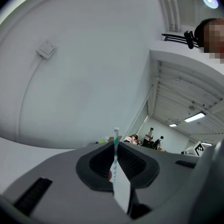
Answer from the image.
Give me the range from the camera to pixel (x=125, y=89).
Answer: 82.1 cm or so.
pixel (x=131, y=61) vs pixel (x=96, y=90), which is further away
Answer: My answer is pixel (x=131, y=61).
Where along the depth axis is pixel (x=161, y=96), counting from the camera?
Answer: Pixel (x=161, y=96) sits about 235.9 cm away.
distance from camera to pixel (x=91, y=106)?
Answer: Its depth is about 56.6 cm.
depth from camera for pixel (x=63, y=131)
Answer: That's 45.2 cm.
